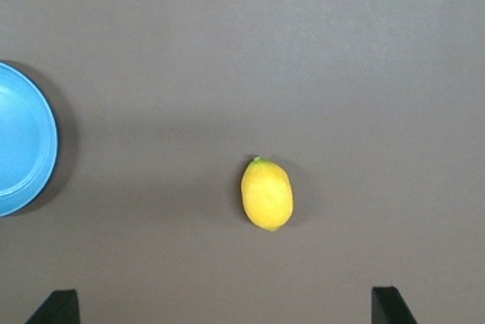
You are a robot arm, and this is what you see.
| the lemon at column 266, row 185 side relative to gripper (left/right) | right |
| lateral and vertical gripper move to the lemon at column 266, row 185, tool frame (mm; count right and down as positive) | [22, 69] |
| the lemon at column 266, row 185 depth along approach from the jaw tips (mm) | 398 |
